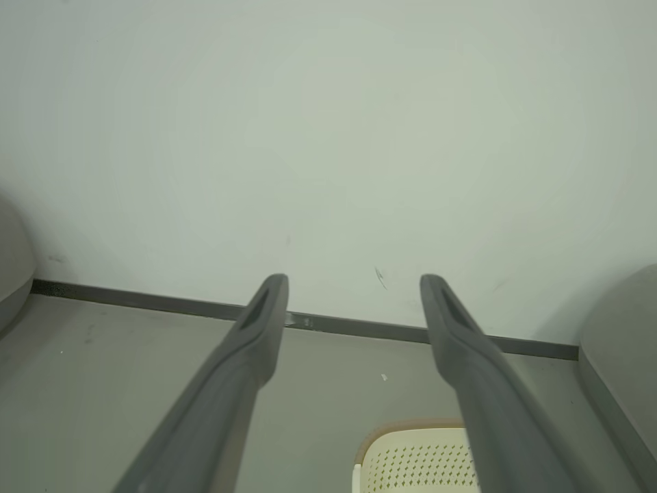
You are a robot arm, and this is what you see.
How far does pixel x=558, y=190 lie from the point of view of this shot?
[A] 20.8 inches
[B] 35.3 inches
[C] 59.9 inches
[A] 20.8 inches

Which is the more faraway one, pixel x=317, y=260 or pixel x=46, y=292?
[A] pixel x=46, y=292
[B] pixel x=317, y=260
[A] pixel x=46, y=292

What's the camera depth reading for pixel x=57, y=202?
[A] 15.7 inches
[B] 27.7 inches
[B] 27.7 inches

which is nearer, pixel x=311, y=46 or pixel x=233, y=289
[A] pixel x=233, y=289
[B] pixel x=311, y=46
[B] pixel x=311, y=46

